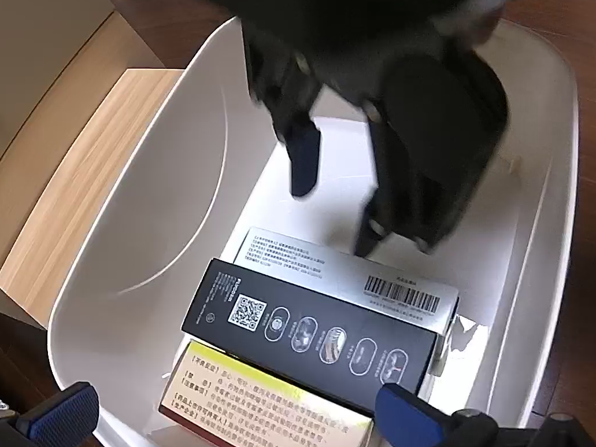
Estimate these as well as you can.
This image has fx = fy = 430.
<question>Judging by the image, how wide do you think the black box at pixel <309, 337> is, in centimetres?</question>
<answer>4.4</answer>
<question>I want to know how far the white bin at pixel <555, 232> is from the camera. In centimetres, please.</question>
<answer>15.3</answer>
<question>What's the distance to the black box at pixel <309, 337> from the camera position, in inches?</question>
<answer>7.8</answer>
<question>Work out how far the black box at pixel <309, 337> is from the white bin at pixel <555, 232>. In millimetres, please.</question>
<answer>126</answer>
